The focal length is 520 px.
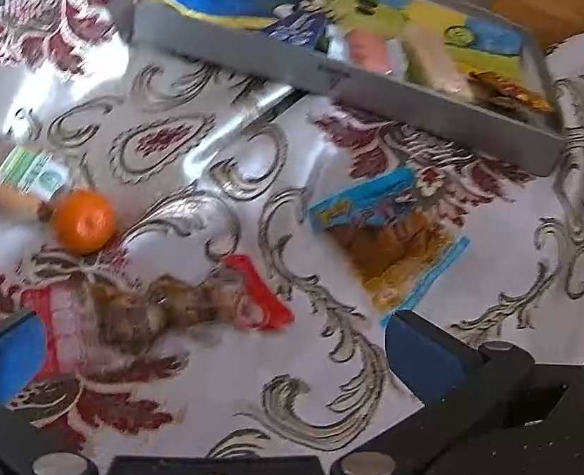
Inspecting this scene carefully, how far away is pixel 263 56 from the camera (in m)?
0.375

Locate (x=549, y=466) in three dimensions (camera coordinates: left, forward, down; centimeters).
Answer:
(-3.4, 5.7, 3.0)

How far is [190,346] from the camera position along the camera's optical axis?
0.267 meters

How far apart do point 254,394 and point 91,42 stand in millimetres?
307

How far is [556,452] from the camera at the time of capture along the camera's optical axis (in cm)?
6.0

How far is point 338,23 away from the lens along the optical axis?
48.0 centimetres

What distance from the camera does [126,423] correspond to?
0.219 meters

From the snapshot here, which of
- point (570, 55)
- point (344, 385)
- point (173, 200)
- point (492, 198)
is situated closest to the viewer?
point (344, 385)

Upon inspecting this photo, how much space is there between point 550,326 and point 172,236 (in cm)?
24.9

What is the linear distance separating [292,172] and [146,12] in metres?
0.179

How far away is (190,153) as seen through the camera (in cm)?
32.2

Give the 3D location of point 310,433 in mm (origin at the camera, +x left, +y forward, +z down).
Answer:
(-11, 240, 93)

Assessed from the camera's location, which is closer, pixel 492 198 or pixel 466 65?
pixel 492 198

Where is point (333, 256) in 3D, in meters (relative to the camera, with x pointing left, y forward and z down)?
(-0.026, 0.334, 0.012)

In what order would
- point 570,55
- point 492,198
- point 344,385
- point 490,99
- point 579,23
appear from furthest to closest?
point 579,23, point 570,55, point 490,99, point 492,198, point 344,385

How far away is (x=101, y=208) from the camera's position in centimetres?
29.6

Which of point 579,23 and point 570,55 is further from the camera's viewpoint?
point 579,23

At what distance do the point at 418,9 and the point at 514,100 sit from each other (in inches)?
8.82

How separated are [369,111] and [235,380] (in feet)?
0.732

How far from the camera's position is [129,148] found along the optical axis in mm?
336

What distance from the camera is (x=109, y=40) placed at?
0.397 metres

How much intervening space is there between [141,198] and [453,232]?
19.7cm

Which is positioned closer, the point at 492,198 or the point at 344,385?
the point at 344,385
